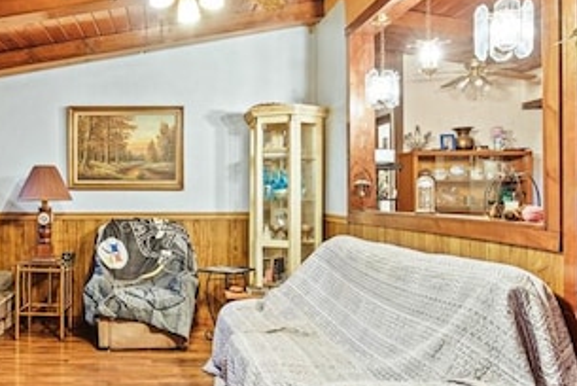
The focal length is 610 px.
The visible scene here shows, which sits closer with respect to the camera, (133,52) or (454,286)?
(454,286)

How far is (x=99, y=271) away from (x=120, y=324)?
0.57 m

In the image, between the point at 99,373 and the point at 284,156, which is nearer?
the point at 99,373

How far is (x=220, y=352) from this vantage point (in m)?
3.60

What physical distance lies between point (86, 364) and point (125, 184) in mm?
1840

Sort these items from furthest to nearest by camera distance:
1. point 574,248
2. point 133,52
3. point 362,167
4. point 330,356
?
point 133,52, point 362,167, point 330,356, point 574,248

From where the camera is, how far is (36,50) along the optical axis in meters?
4.91

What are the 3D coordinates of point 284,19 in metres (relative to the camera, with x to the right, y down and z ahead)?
(-0.06, -1.51, 5.42)

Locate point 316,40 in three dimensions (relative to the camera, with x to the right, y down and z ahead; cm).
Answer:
(22, -136, 561)

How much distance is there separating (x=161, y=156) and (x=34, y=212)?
1298 mm

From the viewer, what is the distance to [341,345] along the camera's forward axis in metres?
2.98

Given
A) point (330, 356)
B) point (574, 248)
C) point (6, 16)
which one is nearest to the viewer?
point (574, 248)

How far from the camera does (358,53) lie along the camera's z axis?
4.57 metres

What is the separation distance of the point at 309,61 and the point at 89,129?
2.12m

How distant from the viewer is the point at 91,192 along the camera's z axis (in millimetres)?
5375

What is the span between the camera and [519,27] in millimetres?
2800

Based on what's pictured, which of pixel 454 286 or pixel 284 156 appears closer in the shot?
pixel 454 286

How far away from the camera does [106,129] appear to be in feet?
17.6

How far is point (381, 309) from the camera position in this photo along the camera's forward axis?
9.76 feet

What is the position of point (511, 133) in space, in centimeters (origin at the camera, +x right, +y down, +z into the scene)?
(210, -58, 647)

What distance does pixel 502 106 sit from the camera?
656 centimetres

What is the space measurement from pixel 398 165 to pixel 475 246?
2.51m

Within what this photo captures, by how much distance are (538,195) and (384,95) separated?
181 centimetres
